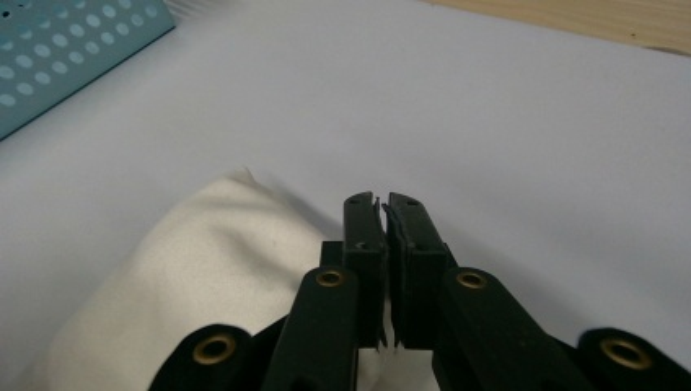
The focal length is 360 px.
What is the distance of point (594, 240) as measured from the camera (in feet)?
0.47

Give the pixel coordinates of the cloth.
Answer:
[202, 269]

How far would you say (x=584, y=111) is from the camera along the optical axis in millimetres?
182

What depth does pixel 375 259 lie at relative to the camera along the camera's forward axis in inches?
2.96

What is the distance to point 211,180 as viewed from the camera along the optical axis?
0.689ft

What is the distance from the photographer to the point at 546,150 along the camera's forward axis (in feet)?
0.57

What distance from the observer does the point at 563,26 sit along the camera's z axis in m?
0.25

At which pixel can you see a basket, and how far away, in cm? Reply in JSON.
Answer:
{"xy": [66, 49], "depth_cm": 28.5}

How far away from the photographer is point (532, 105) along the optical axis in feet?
0.63

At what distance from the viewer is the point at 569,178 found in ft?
0.53

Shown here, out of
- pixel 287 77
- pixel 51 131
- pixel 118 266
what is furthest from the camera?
pixel 51 131

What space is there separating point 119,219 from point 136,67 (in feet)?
0.56

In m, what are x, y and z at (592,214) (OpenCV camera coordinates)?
(0.105, 0.008, 0.149)

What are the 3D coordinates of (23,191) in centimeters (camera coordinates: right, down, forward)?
(-22.4, -0.3, 24.6)

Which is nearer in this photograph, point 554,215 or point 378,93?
point 554,215

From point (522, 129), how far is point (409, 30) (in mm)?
120

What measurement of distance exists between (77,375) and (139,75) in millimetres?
245

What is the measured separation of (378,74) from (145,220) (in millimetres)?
170

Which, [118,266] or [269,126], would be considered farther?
[269,126]
